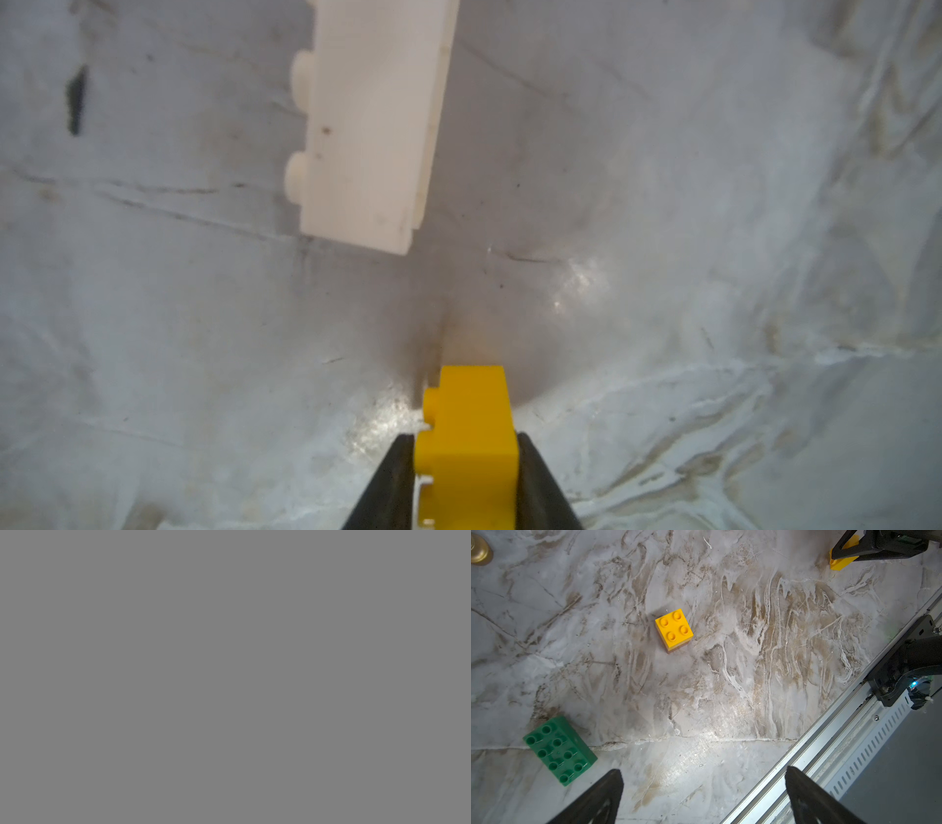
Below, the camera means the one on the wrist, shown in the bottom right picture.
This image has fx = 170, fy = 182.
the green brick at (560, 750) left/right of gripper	Left.
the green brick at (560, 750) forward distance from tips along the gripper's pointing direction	6.3 cm.
